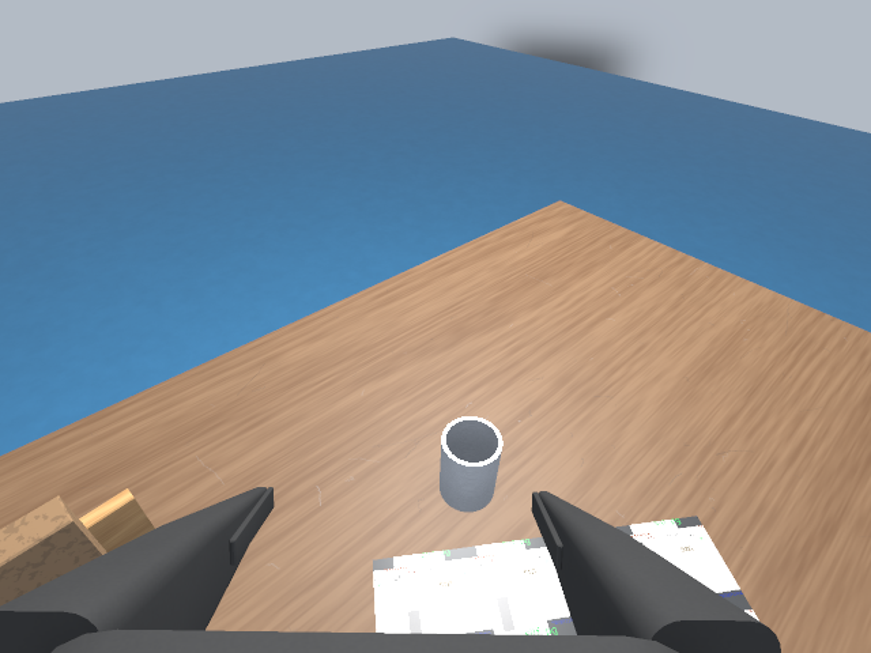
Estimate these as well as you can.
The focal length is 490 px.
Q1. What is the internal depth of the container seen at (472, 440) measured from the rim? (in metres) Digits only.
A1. 0.049

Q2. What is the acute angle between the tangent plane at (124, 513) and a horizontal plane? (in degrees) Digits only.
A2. 89

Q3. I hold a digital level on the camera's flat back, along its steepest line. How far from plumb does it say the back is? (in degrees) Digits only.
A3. 40

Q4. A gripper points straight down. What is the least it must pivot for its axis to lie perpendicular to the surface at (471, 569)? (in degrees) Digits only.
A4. 0

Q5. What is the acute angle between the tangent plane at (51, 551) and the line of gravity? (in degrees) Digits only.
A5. 0

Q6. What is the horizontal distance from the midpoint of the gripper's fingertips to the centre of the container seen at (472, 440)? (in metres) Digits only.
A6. 0.106

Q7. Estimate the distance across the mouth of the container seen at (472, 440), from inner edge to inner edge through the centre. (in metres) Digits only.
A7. 0.032

